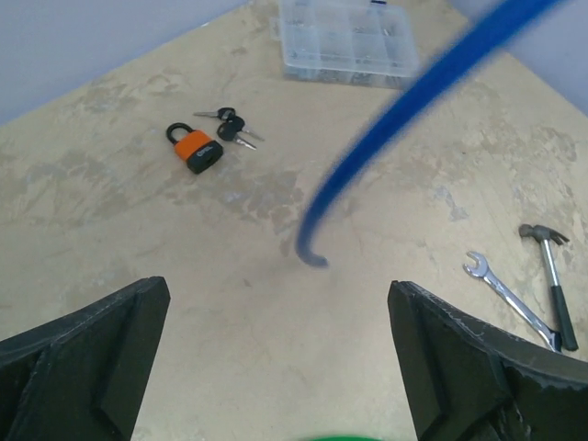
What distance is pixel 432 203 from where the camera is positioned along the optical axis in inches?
21.08

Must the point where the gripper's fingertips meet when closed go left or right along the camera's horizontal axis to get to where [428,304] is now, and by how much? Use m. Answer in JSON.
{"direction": "right", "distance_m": 0.045}

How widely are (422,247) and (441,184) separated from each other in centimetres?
10.7

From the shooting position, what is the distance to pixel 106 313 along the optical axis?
10.2 centimetres

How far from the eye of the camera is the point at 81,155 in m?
0.47

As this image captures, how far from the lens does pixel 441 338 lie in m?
0.10

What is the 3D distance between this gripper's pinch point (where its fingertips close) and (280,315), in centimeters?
29.7

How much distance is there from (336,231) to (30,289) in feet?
1.10

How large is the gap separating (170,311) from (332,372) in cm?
18.3

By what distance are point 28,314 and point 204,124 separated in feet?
0.96

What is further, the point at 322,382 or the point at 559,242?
the point at 559,242

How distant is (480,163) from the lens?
582mm

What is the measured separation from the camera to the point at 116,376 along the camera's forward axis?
0.11 m

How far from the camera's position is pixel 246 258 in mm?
453

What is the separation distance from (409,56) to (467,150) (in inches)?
6.48

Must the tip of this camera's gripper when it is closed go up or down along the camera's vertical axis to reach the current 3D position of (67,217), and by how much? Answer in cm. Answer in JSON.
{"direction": "up", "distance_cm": 2.9}

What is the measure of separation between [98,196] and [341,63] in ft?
1.20

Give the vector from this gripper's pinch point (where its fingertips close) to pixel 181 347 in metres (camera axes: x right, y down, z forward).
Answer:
(-0.108, 0.104, 0.253)

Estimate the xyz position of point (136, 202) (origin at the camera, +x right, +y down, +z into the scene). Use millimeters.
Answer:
(-181, -20, 454)

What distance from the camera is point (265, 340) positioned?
0.42 meters

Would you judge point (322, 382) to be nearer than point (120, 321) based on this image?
No

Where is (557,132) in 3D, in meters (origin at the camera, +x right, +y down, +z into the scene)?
(0.434, -0.145, 0.642)

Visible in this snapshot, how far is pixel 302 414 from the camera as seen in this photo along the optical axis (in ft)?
1.30

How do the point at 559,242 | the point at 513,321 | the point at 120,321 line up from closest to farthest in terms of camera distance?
1. the point at 120,321
2. the point at 513,321
3. the point at 559,242

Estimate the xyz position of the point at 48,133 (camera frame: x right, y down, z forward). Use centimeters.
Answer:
(-29.2, -10.3, 46.8)

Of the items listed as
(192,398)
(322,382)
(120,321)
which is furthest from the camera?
(322,382)

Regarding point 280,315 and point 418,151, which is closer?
point 280,315
